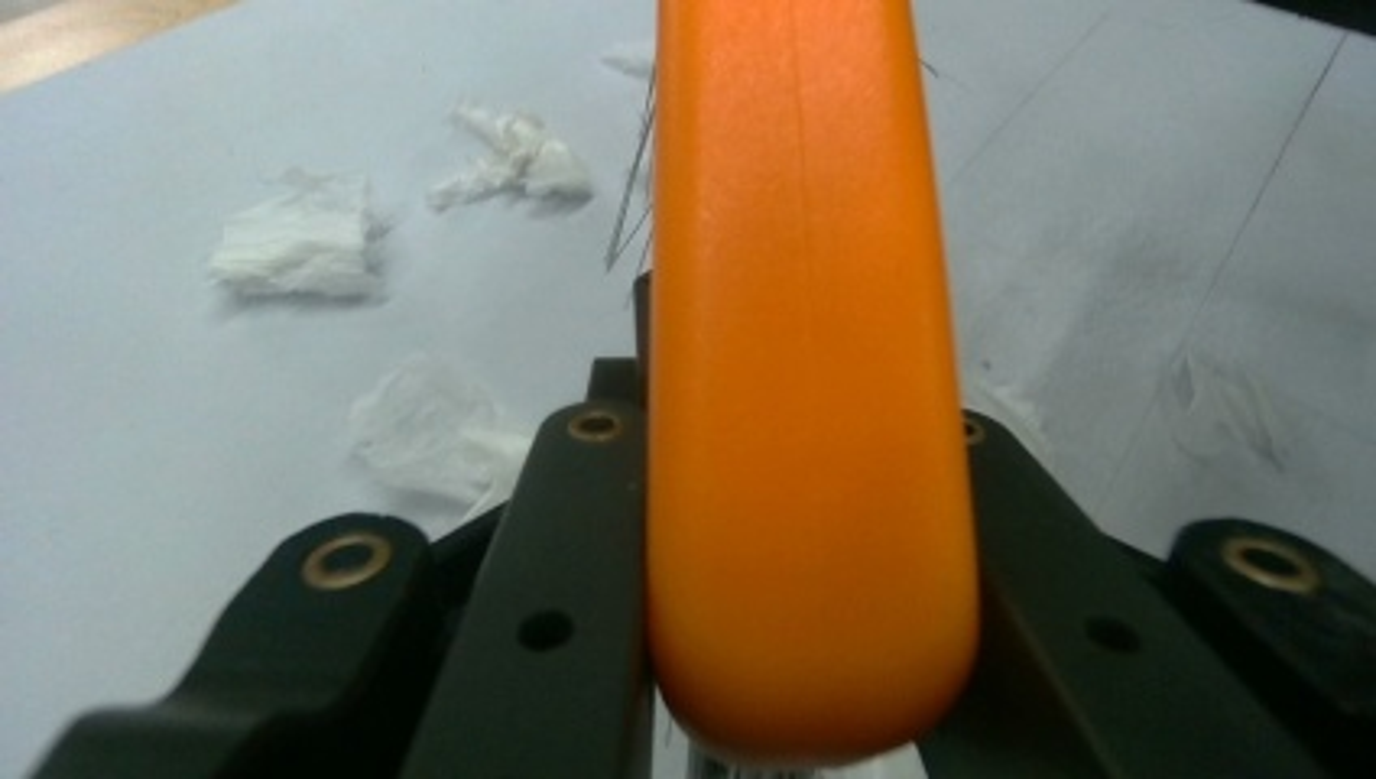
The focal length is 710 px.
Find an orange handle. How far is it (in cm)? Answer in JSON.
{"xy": [816, 615], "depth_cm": 6.0}
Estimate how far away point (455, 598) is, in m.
0.075
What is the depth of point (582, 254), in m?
0.230
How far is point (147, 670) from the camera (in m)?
0.155
